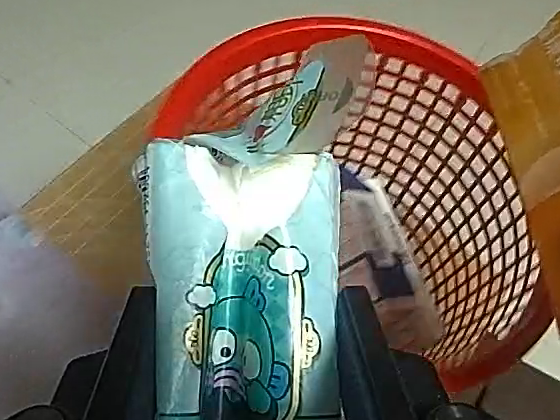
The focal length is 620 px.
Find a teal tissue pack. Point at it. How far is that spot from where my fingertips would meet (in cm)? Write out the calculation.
Where the fingertips would meet: pixel (249, 305), depth ≈ 13.1 cm
Teal tissue pack: pixel (240, 236), depth ≈ 11.3 cm
Forward = object depth - fingertip depth = 11.3 - 13.1 = -1.8 cm
Right of the fingertips ≈ -0.2 cm
Down from the fingertips ≈ -1.8 cm
Distance = sqrt(forward^2 + right^2 + down^2) = sqrt((-1.8)^2 + (-0.2)^2 + (-1.8)^2) = 2.6 cm
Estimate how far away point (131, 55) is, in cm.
140.0
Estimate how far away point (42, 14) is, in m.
1.45
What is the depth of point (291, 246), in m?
0.11
